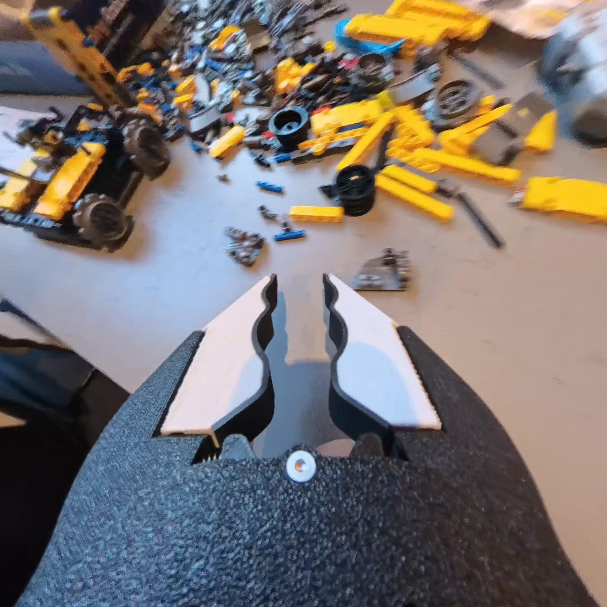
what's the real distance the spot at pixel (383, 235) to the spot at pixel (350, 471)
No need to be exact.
around 16 centimetres
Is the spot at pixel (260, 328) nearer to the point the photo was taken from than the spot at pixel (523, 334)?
yep
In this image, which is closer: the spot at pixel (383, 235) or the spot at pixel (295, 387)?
the spot at pixel (295, 387)
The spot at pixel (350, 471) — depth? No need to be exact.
around 5 centimetres
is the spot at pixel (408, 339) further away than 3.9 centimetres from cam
yep
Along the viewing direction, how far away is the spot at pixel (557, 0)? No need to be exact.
around 23 centimetres
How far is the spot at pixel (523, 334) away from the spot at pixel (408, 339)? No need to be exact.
around 10 centimetres
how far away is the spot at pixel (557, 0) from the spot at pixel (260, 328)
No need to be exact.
around 39 centimetres
